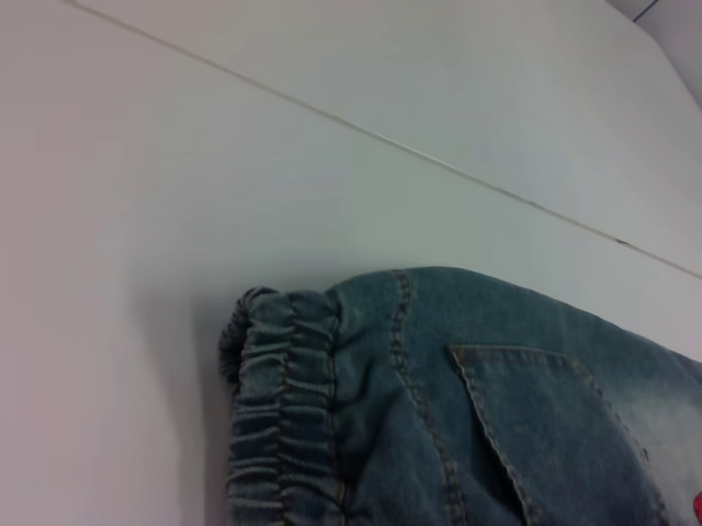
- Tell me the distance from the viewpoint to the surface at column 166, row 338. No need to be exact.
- 24 centimetres
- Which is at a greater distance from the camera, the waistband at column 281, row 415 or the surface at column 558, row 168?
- The surface at column 558, row 168
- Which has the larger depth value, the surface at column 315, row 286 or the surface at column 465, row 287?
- The surface at column 465, row 287
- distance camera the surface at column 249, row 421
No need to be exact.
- 23 centimetres
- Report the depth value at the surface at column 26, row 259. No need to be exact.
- 23 centimetres
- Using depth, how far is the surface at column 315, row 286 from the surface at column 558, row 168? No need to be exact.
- 33 centimetres
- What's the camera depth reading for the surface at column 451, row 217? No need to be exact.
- 41 centimetres
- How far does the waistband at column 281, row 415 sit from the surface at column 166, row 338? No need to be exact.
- 5 centimetres
